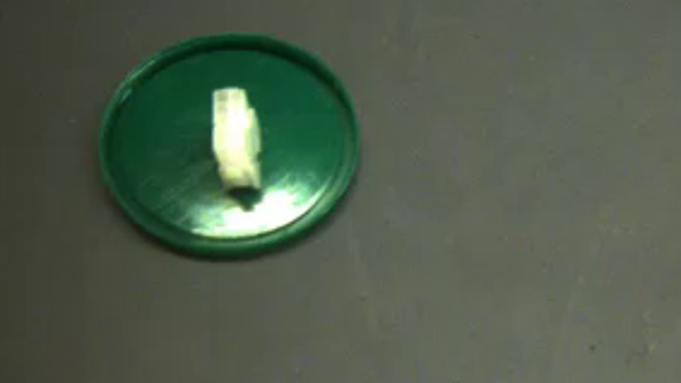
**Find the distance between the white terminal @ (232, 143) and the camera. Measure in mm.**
The depth is 375 mm.

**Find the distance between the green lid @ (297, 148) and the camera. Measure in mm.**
The depth is 401 mm.

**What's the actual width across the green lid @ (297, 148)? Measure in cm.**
Just about 6.9 cm.

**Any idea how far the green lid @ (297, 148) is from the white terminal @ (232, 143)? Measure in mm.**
Looks like 29 mm.

